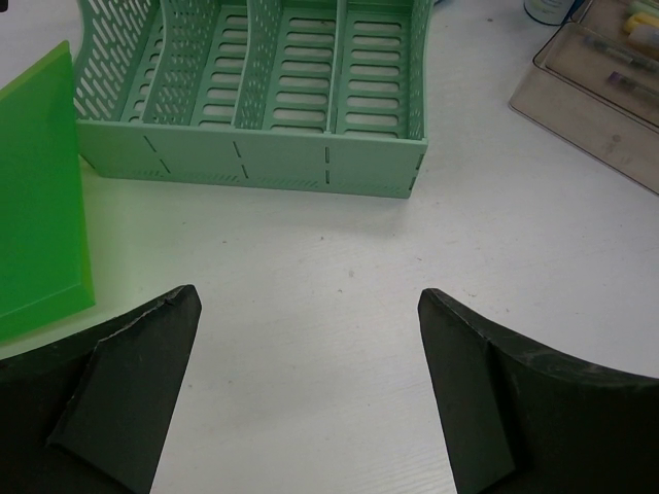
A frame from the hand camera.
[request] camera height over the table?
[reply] Roughly 36.0 centimeters
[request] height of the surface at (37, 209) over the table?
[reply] Roughly 8.4 centimeters
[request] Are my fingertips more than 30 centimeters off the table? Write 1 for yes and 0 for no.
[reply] 0
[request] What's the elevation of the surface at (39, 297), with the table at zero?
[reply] Roughly 8.3 centimeters
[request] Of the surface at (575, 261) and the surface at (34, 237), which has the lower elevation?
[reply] The surface at (575, 261)
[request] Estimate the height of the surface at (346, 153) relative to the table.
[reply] Roughly 6.9 centimeters
